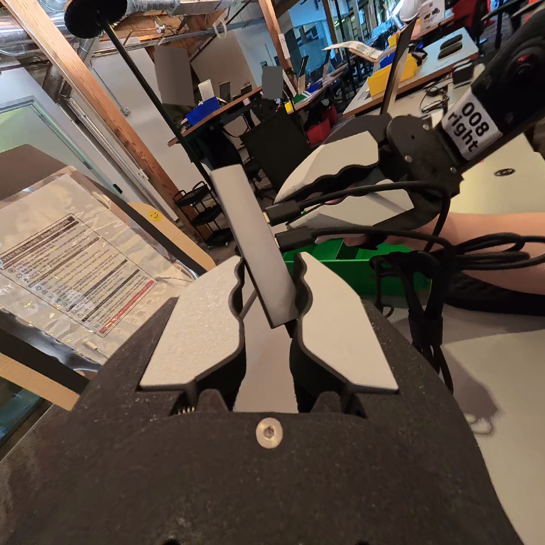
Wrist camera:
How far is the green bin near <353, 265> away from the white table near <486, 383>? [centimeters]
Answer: 22.2 centimeters
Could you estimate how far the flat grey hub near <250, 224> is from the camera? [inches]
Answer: 5.3 inches
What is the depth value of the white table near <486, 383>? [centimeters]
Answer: 27.6 centimeters
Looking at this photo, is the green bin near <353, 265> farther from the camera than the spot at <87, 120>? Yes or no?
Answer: no
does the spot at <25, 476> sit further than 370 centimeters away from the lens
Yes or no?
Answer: no
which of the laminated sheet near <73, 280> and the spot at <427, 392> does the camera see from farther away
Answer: the laminated sheet near <73, 280>
